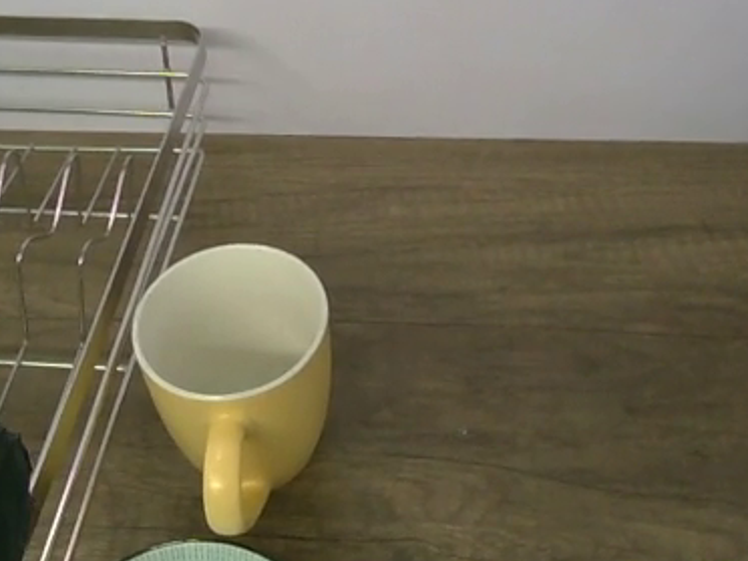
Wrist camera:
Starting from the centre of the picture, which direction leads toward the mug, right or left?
left

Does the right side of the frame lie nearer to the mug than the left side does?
no

